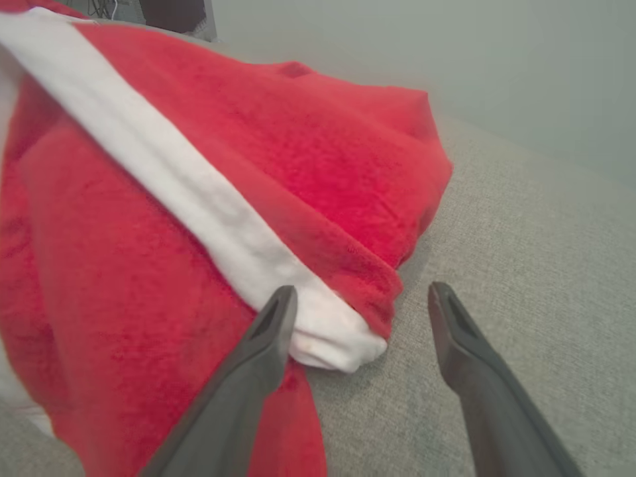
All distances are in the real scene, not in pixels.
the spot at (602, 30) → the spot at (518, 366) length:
531 millimetres
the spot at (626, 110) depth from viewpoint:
434 millimetres
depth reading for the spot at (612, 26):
399 millimetres
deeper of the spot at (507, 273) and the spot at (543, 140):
The spot at (543, 140)
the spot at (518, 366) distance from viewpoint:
129 millimetres
